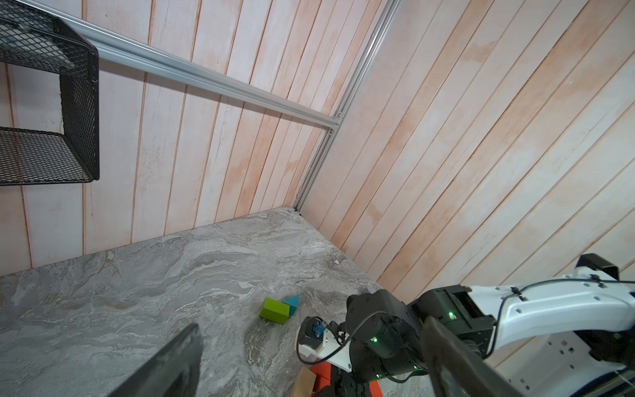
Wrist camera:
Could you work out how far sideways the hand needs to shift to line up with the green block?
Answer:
80 millimeters left.
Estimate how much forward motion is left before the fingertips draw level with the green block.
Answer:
Roughly 271 millimeters ahead of the tips.
